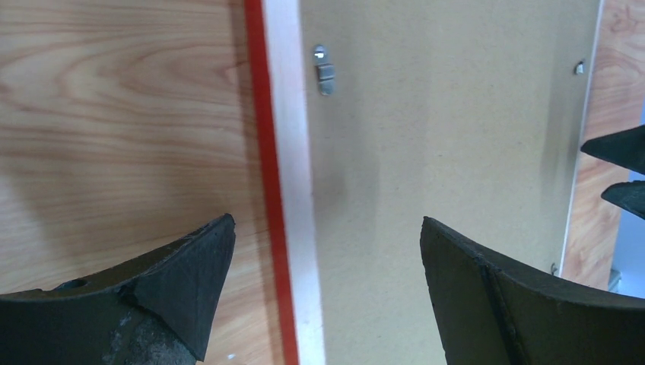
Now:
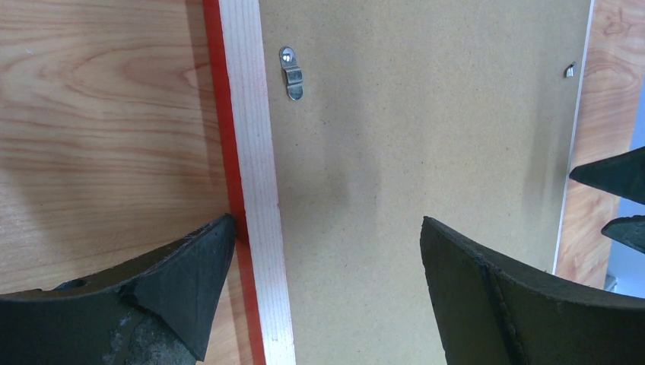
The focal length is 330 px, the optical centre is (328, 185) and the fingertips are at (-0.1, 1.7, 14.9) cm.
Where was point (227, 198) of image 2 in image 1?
[262, 188]
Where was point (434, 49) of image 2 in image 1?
[453, 46]
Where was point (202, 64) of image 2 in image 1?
[240, 62]
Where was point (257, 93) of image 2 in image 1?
[294, 89]
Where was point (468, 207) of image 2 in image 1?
[482, 200]
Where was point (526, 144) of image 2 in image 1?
[538, 138]
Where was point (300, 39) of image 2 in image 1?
[332, 38]
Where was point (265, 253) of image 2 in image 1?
[299, 239]
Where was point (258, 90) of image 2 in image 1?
[296, 85]
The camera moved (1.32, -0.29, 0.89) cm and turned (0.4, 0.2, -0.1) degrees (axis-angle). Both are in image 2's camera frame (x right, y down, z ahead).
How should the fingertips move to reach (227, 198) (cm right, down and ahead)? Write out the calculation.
Same point in image 1: (262, 188)
Lens distortion: small
Corrected for the turn = (262, 188) rotated by (-0.4, -0.2, 0.1) degrees = (261, 190)
Disparity in x = 261 - 227 = 34 px
Pixels from centre = 261 - 328 = -67 px
Depth = (focal length * move right - pixels from centre * move ahead) / disparity = (330 * 1.32 - (-67) * 0.89) / 34 = (435.6 - (-59.63)) / 34 = 495.23 / 34 = 14.6 cm
Right of the camera = (x - centre x) * depth / focal length = (227 - 328) * 14.6 / 330 = -4.5 cm
Down from the camera = (y - centre y) * depth / focal length = (198 - 185) * 14.6 / 330 = 0.6 cm
Offset = (right, down, depth) - fingertips = (-4.5, 0.6, 14.6) - (-0.1, 1.7, 14.9) = (-4.4, -1.1, -0.3) cm
Would closing now pinch that exact spot? maybe
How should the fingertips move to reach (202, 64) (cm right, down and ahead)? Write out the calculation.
Same point in image 1: (240, 62)
Lens distortion: small
Corrected for the turn = (240, 62) rotated by (-0.4, -0.2, 0.1) degrees = (239, 64)
Disparity in x = 239 - 202 = 37 px
Pixels from centre = 239 - 328 = -89 px
Depth = (focal length * move right - pixels from centre * move ahead) / disparity = (330 * 1.32 - (-89) * 0.89) / 37 = (435.6 - (-79.21)) / 37 = 514.81 / 37 = 13.9 cm
Right of the camera = (x - centre x) * depth / focal length = (202 - 328) * 13.9 / 330 = -5.3 cm
Down from the camera = (y - centre y) * depth / focal length = (64 - 185) * 13.9 / 330 = -5.1 cm
Offset = (right, down, depth) - fingertips = (-5.3, -5.1, 13.9) - (-0.1, 1.7, 14.9) = (-5.2, -6.8, -1.0) cm
Would closing now pinch that exact spot? no
